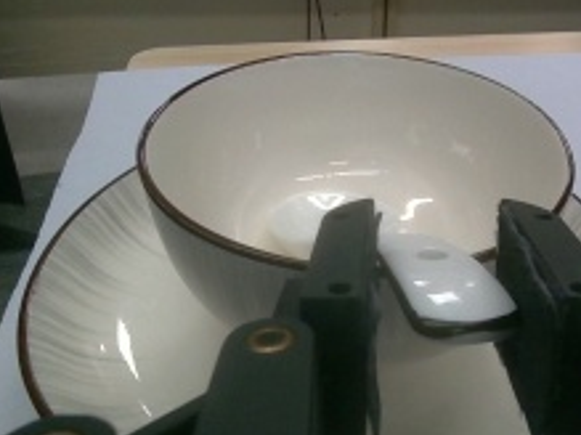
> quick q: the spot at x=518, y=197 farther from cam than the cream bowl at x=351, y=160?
nope
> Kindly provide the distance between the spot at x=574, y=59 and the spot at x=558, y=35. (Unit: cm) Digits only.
11.5
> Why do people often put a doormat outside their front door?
People use a doormat to wipe dirt off their shoes before going inside.
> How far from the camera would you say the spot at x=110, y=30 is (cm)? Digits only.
133.8
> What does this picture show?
It shows a gripper reaching around the handle of a white spoon that rests in a cream bowl set on a wider dish.
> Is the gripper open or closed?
Open, with fingers apart
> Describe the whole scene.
A cream bowl with a dark brown rim sits in a wider matching dish on a white surface. A white spoon rests in the bowl with its handle over the edge. The dark fingers of a gripper are in the foreground, on either side of the handle.
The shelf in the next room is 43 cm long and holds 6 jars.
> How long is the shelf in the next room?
The shelf in the next room is 43 cm long.
